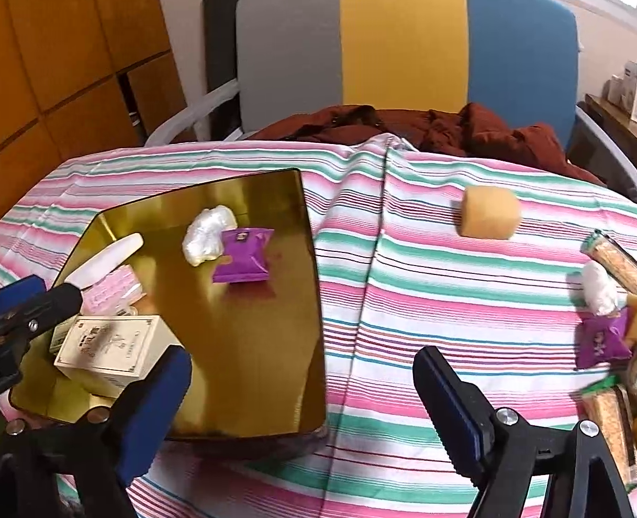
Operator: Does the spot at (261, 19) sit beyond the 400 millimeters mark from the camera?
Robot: yep
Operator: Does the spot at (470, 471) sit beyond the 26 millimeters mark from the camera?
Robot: yep
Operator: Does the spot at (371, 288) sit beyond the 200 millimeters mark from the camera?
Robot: yep
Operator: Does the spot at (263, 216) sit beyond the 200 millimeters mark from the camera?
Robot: yep
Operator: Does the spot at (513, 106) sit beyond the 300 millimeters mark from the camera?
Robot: yep
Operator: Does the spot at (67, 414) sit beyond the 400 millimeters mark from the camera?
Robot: nope
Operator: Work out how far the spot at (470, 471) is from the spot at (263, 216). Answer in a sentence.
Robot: The distance is about 345 millimeters.
